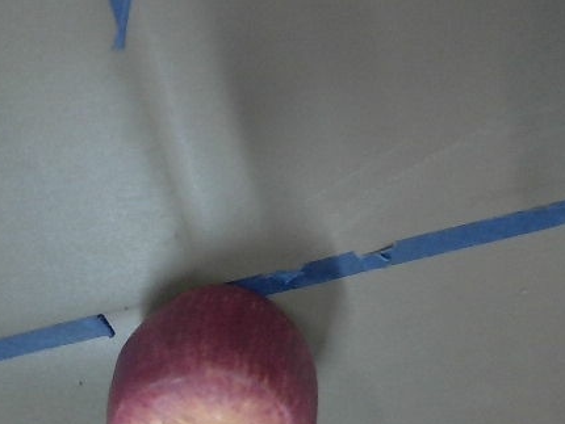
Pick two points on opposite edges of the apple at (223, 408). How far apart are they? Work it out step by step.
True span ≈ 6.6 cm
Edge pixels: (109, 408), (316, 408)
Span in pixels = 316 - 109 = 207 px
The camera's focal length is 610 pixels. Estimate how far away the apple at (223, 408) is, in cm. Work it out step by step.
Depth = focal length × true span / span in pixels = 610 × 6.6 / 207 = 19.4 cm
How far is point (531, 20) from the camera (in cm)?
19.9
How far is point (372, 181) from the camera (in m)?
0.221
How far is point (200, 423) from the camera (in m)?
0.186
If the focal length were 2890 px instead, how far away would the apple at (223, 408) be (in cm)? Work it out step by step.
Depth = focal length × true span / span in pixels = 2890 × 6.6 / 207 = 92.1 cm
